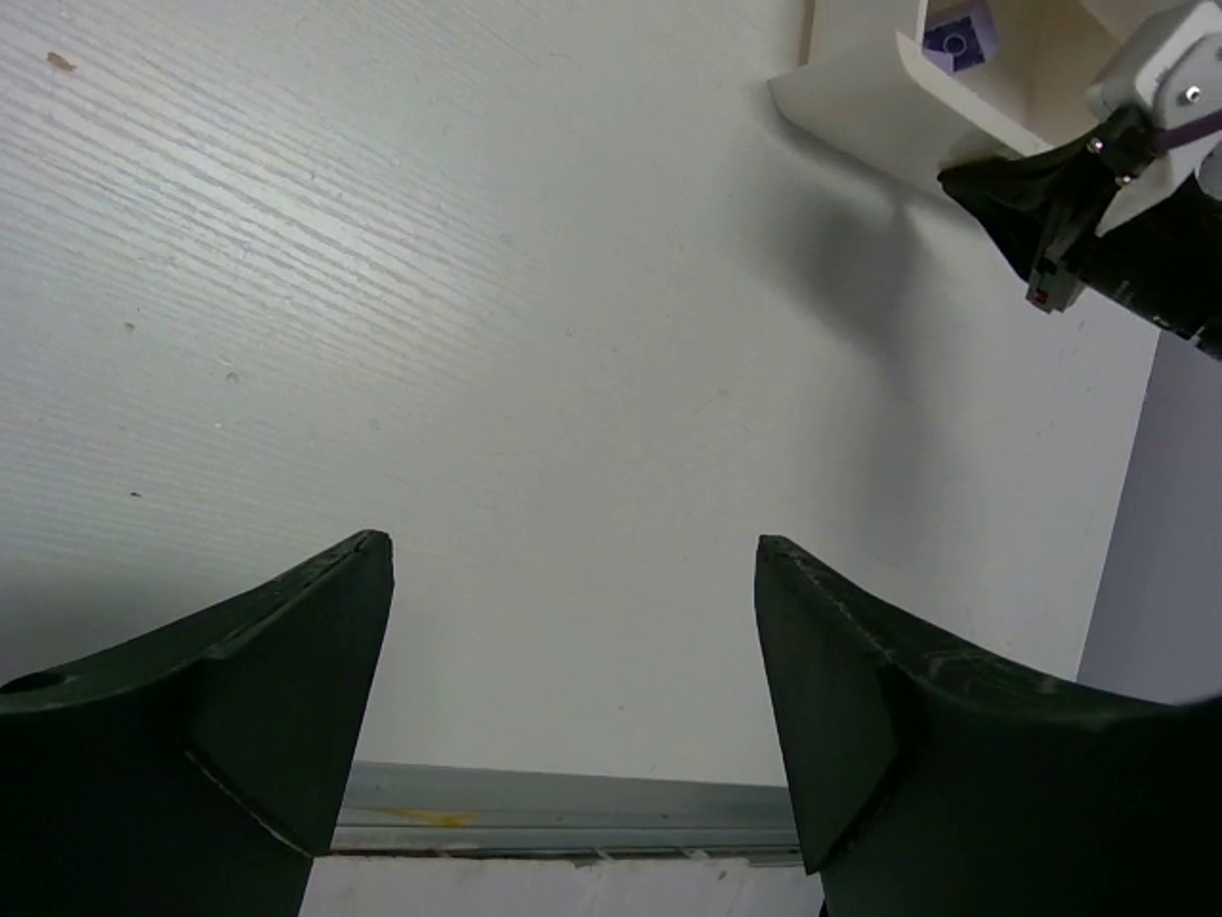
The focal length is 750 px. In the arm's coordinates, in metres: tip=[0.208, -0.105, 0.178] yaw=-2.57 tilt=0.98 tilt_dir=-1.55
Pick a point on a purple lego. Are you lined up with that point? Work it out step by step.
Purple lego: pixel (961, 33)
Going straight down, the gripper lands at: (314, 475)
Offset right in the image ≈ 0.359 m
Offset up in the image ≈ 0.237 m
Image right, in the arm's axes = (cos(yaw), sin(yaw)) = (cos(-2.57), sin(-2.57)) = (-0.841, -0.541)
Image up, in the arm's axes = (-sin(yaw), cos(yaw)) = (0.541, -0.841)
Move = offset right · image right + offset up · image up = 0.359 · (-0.841, -0.541) + 0.237 · (0.541, -0.841) = (-0.174, -0.394) m
New position = tip + move = (0.208, -0.105) + (-0.174, -0.394) = (0.034, -0.499) m
Length of the move = √((-0.174)² + (-0.394)²) = 0.431 m
Lined up (within 0.02 m)? 0.431 ≥ 0.02, so no
